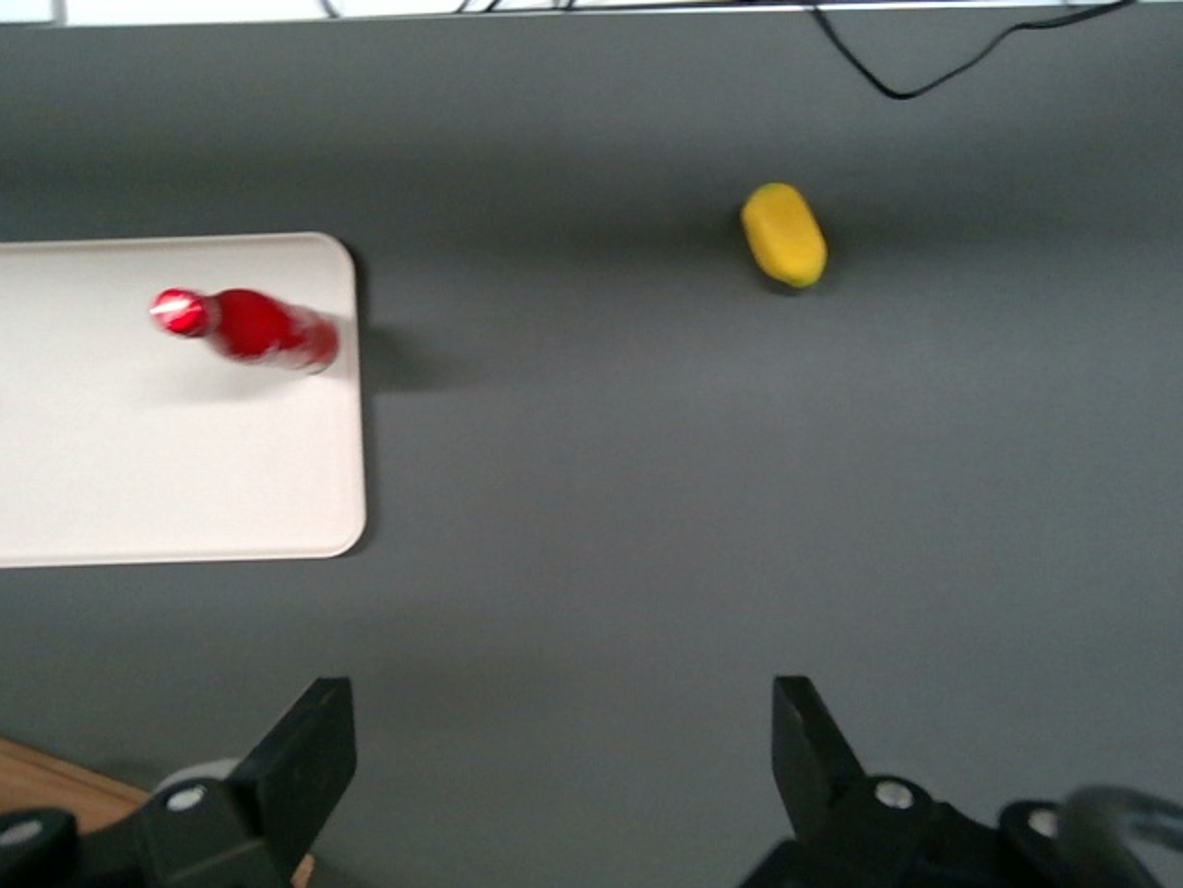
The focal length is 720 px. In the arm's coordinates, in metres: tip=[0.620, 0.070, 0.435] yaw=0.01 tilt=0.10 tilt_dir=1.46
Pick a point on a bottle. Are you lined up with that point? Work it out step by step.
Bottle: pixel (252, 328)
Where the gripper would land: (586, 493)
Gap right in the picture ≈ -0.212 m
Gap up in the picture ≈ 0.125 m
Picture right, in the arm's axes = (cos(yaw), sin(yaw)) = (cos(0.01), sin(0.01)) = (1.000, 0.010)
Picture up, in the arm's axes = (-sin(yaw), cos(yaw)) = (-0.010, 1.000)
Move = gap right · picture right + gap up · picture up = -0.212 · (1.000, 0.010) + 0.125 · (-0.010, 1.000) = (-0.213, 0.123) m
Goal = tip + move = (0.620, 0.070) + (-0.213, 0.123) = (0.407, 0.193) m
Length of the move = √((-0.213)² + 0.123²) = 0.246 m
Lined up (within 0.02 m)? 0.246 ≥ 0.02, so no
